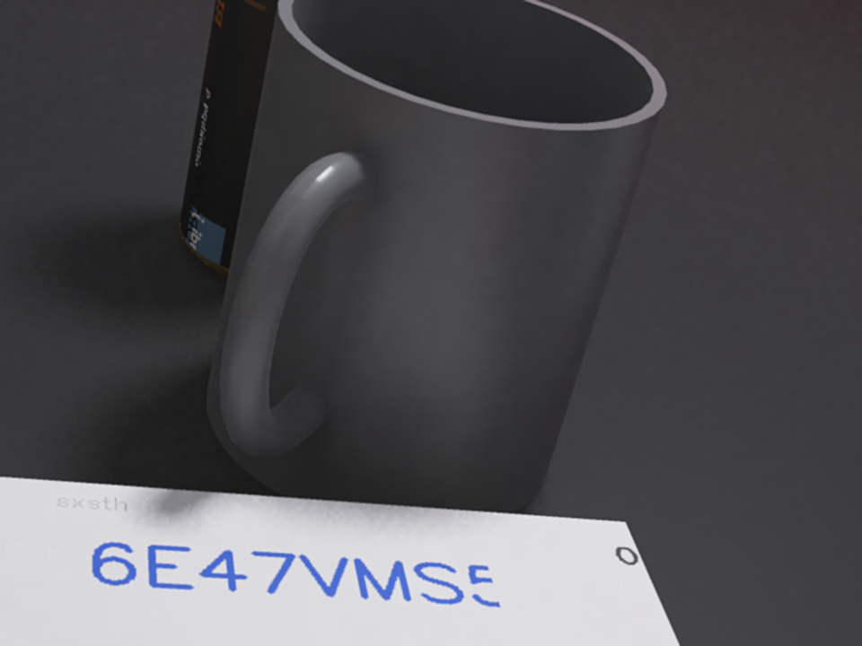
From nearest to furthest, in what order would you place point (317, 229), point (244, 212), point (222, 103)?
point (317, 229) < point (244, 212) < point (222, 103)

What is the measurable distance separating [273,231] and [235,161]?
131mm

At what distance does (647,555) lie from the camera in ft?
1.263

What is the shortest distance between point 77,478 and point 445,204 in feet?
0.352

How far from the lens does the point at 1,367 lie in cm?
39.3

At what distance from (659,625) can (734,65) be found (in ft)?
1.497

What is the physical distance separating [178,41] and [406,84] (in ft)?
0.726

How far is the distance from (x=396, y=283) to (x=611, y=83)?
84 mm

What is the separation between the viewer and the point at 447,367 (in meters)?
0.350

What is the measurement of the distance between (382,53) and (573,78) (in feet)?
0.158

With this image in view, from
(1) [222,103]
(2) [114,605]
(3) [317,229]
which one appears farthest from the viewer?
(1) [222,103]

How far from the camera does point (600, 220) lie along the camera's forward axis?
0.347m

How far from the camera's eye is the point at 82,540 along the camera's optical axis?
30.5 cm

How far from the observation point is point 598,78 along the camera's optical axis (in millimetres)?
388

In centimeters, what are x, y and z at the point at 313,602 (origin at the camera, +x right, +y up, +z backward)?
(-2.2, -5.3, -30.4)

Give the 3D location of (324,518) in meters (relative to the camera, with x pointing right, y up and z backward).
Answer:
(-0.022, -0.040, -0.328)

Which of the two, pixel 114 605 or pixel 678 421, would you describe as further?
pixel 678 421

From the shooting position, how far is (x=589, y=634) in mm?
314

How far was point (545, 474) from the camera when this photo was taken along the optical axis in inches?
15.67

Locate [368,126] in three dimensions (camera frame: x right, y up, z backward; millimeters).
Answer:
(-13, 40, -327)

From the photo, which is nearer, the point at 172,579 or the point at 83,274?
the point at 172,579

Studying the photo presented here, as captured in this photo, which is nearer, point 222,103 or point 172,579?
point 172,579

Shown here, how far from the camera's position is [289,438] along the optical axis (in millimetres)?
347
